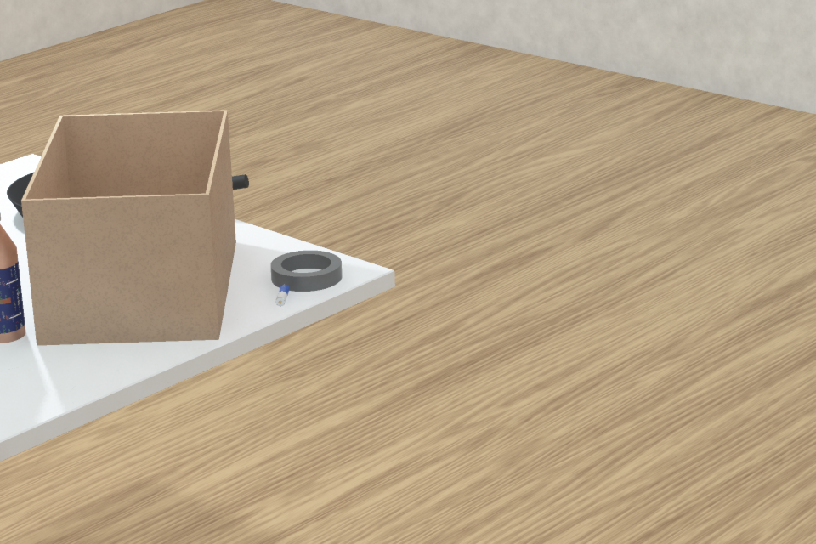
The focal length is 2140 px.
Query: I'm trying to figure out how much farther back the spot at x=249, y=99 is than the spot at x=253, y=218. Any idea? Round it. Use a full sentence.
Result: The difference in camera distance, the spot at x=249, y=99 minus the spot at x=253, y=218, is 1.0 m.
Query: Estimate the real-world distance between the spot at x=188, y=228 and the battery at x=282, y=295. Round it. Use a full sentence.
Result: The spot at x=188, y=228 and the battery at x=282, y=295 sit about 0.2 m from each other.
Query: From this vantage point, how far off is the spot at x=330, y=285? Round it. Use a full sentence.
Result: The range from the camera to the spot at x=330, y=285 is 3.2 m.
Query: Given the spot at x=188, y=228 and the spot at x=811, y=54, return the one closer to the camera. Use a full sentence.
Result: Between the spot at x=188, y=228 and the spot at x=811, y=54, the lens is nearest to the spot at x=188, y=228.
